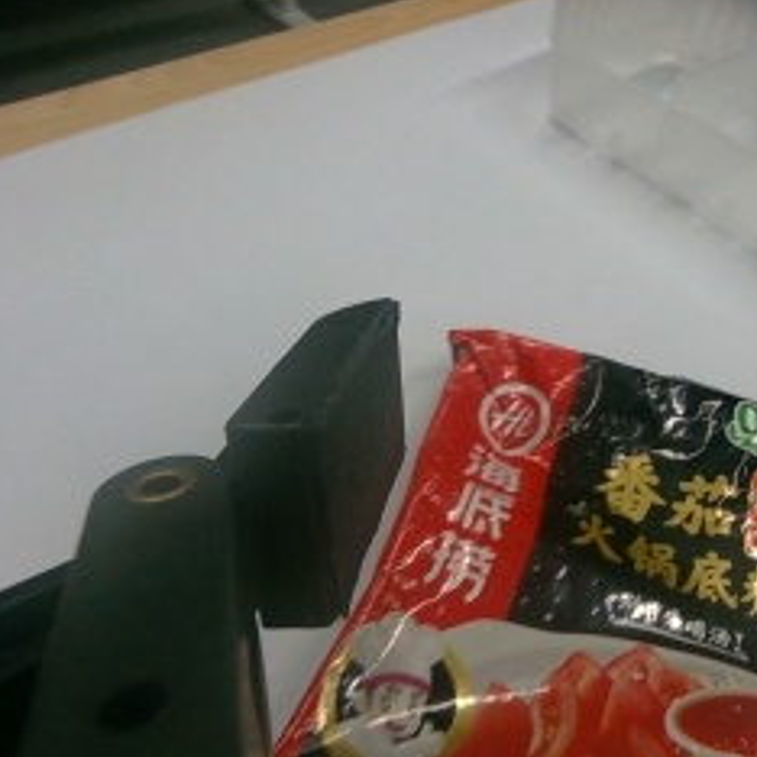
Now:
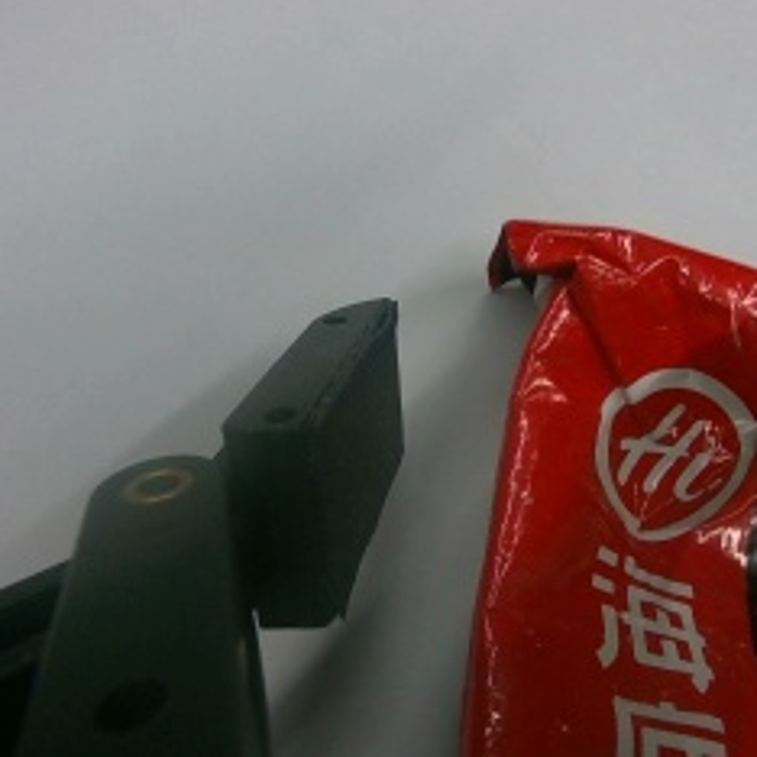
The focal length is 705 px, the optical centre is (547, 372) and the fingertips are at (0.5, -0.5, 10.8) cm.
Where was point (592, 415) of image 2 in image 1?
[477, 400]
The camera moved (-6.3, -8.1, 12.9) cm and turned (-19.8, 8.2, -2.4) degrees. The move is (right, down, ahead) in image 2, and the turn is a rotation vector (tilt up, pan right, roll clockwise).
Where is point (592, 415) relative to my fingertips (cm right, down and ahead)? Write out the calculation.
Match in image 1: (477, 400)
Lens distortion: small
Corrected for the turn = (477, 400) rotated by (19.8, -8.2, 2.4) degrees = (370, 141)
Parallax in y = 141 - 415 = -274 px
Pixels from centre = 141 - 372 = -231 px
Depth = (focal length * move down - pixels from centre * move ahead) / parallax = (705 * (-8.1) - (-231) * 12.9) / (-274) = (-5710.5 - (-2979.9)) / (-274) = -2730.6 / (-274) = 10.0 cm
Right of the camera = (x - centre x) * depth / focal length = (592 - 547) * 10.0 / 705 = 0.6 cm
Down from the camera = (y - centre y) * depth / focal length = (415 - 372) * 10.0 / 705 = 0.6 cm
Offset = (right, down, depth) - fingertips = (0.6, 0.6, 10.0) - (0.5, -0.5, 10.8) = (0.1, 1.1, -0.8) cm
Is that point where the fingertips would close? yes
